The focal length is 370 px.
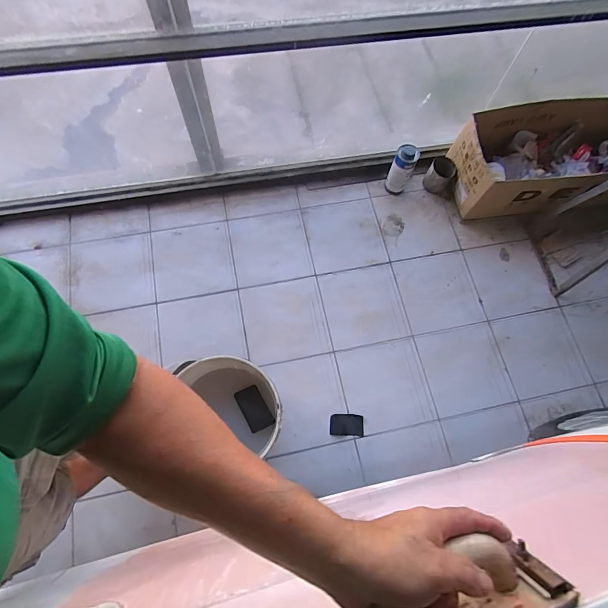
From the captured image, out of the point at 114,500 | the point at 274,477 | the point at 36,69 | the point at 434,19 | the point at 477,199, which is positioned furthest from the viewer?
the point at 477,199

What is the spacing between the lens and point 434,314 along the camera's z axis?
4.666ft

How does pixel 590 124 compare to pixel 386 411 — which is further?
pixel 590 124

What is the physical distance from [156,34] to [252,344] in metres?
0.99

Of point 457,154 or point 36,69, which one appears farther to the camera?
point 457,154

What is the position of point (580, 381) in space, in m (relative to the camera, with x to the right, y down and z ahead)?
(1.015, 0.286, 1.357)

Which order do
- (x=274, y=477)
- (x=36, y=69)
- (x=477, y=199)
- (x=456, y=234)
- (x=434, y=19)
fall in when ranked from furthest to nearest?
1. (x=456, y=234)
2. (x=477, y=199)
3. (x=434, y=19)
4. (x=36, y=69)
5. (x=274, y=477)

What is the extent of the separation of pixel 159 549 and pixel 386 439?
780 millimetres

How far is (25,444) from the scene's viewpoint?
23.2 cm

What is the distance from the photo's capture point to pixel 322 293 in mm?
1438

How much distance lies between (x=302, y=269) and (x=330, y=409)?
0.55 metres

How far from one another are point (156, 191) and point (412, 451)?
55.21 inches

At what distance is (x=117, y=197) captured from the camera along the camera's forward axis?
152.1 cm

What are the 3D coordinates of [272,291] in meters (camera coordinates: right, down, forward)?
(-0.122, -0.050, 1.439)

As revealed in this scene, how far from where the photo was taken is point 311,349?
4.408 feet

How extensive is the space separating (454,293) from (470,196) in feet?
1.24

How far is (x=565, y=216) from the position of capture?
156.4 cm

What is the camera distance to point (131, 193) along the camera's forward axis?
1512mm

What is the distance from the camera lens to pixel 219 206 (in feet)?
5.18

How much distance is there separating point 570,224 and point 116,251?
75.05 inches

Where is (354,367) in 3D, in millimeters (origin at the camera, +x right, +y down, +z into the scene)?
(183, 227, 1329)

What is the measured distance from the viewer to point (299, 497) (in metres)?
0.29

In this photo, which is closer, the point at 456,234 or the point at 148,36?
the point at 148,36
